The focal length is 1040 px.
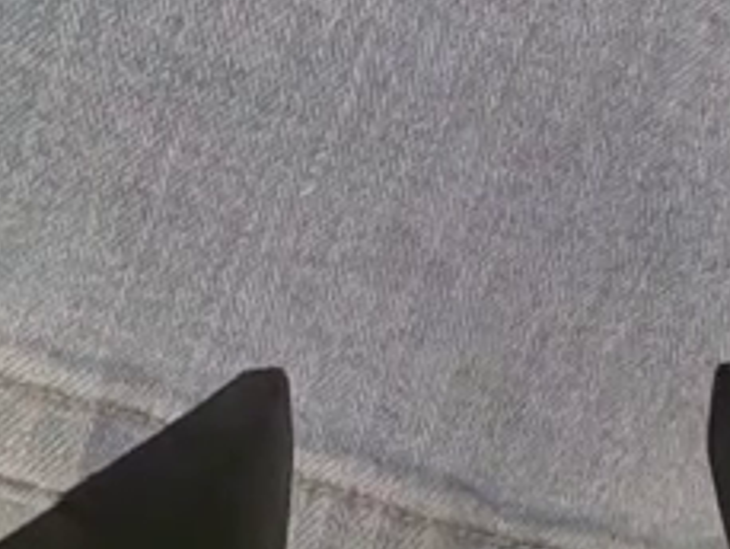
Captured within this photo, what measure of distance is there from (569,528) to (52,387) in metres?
0.087

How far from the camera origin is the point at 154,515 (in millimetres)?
74

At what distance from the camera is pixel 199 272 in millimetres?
155

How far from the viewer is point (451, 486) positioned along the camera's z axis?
17.0cm

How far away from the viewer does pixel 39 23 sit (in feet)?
0.469

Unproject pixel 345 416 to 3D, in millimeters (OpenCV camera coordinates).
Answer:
(-3, 22, 164)

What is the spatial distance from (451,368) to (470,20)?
0.054m

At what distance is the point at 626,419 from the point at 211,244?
0.074 metres

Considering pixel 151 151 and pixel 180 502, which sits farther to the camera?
pixel 151 151

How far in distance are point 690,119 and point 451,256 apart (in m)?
0.043

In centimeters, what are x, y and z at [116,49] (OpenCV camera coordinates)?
(-3.5, -3.1, 14.5)

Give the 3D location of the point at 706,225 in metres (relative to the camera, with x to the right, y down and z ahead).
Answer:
(0.055, -0.008, 0.166)

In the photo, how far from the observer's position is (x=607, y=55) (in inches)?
6.16

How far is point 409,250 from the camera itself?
0.159 metres

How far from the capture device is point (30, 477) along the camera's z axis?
15.8cm

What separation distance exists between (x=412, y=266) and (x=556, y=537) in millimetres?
54

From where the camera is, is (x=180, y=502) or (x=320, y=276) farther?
(x=320, y=276)

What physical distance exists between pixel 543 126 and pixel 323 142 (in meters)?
0.034

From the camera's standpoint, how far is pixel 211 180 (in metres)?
0.152

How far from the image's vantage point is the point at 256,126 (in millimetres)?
151
